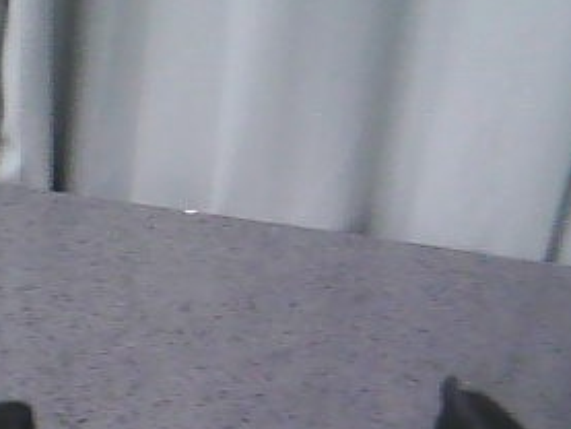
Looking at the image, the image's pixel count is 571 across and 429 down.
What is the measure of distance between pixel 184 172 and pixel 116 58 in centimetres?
9.0

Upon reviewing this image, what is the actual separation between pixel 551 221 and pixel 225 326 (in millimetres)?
239

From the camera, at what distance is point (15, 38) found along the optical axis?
62.9 cm

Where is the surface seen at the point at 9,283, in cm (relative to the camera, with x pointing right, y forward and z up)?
(-16.5, 59.8, -4.1)

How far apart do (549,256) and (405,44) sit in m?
0.181

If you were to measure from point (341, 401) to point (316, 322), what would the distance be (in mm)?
67

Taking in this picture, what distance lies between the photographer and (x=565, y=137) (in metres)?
0.643

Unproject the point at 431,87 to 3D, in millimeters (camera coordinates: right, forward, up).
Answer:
(94, 652, 82)

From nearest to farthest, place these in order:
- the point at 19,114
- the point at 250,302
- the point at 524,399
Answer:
the point at 524,399
the point at 250,302
the point at 19,114

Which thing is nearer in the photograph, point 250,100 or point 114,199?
point 250,100

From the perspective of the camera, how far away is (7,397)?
517 mm

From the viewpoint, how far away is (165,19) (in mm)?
651

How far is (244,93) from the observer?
64.2 cm

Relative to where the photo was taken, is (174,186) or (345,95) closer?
(345,95)

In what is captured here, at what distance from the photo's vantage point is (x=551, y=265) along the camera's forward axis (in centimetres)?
69.0

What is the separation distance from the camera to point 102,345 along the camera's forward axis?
0.561 metres

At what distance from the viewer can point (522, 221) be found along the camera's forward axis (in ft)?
2.227

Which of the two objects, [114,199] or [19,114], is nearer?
[19,114]

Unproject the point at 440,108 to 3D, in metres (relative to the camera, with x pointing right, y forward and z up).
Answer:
(0.100, 0.657, 0.069)

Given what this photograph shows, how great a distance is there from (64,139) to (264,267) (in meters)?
0.170

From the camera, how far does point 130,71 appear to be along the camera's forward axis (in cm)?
67.3

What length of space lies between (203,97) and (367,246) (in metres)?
0.148

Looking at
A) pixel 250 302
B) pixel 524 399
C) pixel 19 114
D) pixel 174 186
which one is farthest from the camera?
pixel 174 186
